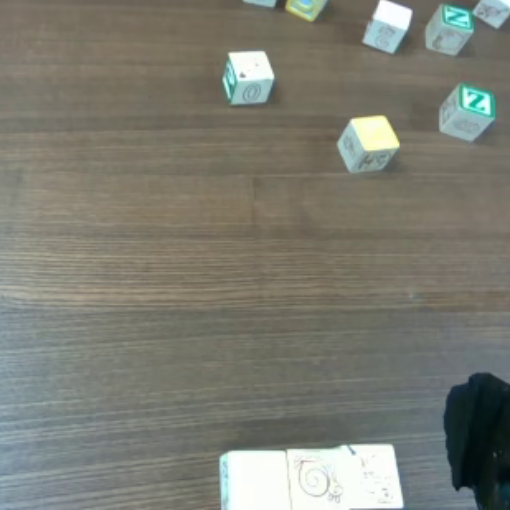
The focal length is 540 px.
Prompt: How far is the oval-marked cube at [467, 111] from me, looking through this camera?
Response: 0.423 m

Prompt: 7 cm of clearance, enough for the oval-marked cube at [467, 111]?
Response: Yes

